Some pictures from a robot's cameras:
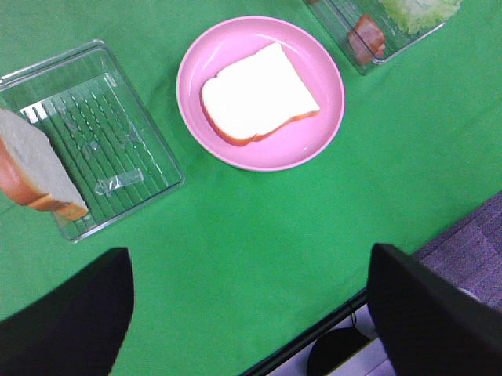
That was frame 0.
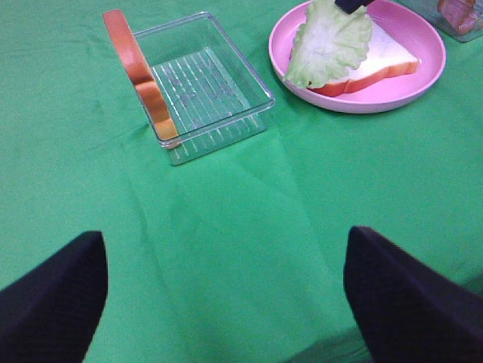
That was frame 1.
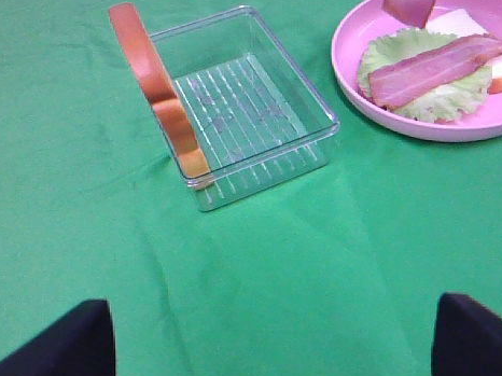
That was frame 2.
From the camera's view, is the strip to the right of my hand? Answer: yes
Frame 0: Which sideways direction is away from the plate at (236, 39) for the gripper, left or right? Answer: right
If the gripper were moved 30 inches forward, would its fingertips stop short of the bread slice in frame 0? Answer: no
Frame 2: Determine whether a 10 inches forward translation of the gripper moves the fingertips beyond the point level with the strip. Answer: no
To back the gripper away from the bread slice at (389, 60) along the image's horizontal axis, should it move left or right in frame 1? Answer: left
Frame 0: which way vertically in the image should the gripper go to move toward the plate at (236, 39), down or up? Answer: up
